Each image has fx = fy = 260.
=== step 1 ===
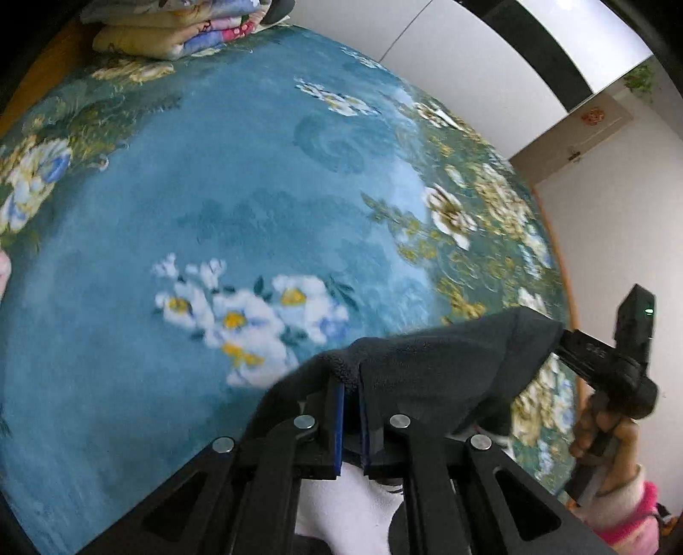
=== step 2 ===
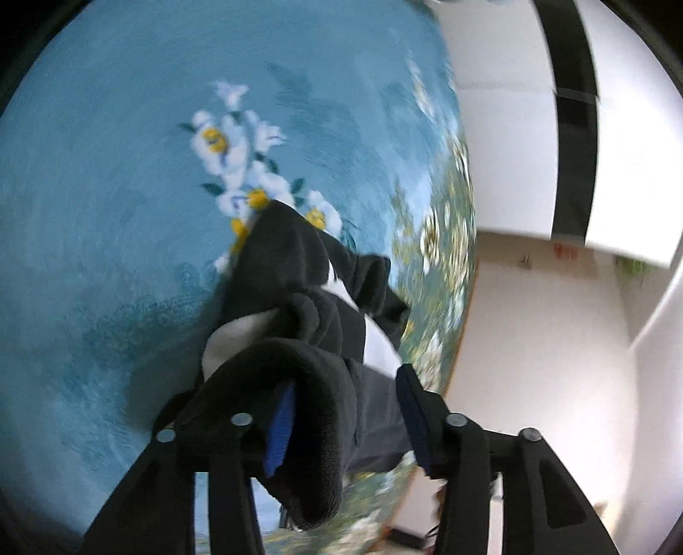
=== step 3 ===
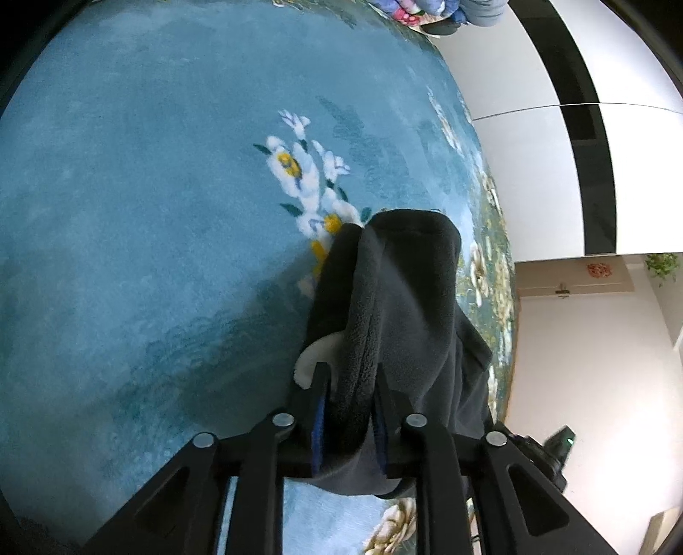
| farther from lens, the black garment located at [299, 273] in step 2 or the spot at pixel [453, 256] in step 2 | The spot at pixel [453, 256] in step 2. |
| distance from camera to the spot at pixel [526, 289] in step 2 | 1832 millimetres. |
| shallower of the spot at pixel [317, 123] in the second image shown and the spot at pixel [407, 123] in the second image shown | The spot at pixel [317, 123] in the second image shown. |
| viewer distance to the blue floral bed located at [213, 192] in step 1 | 290 millimetres. |
